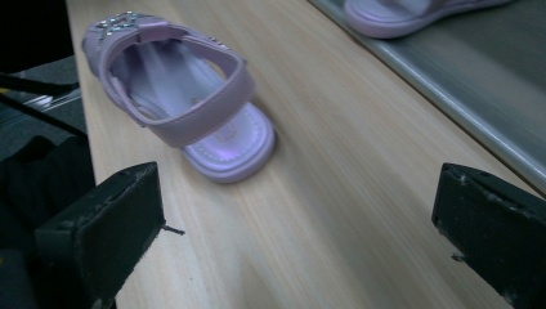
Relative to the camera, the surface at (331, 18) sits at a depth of 25 centimeters.
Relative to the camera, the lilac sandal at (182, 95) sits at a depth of 17 centimeters.
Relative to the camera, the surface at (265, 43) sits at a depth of 24 centimeters.
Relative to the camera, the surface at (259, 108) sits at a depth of 20 centimeters.
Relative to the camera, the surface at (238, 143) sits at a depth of 17 centimeters.
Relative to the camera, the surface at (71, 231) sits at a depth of 5 centimeters.
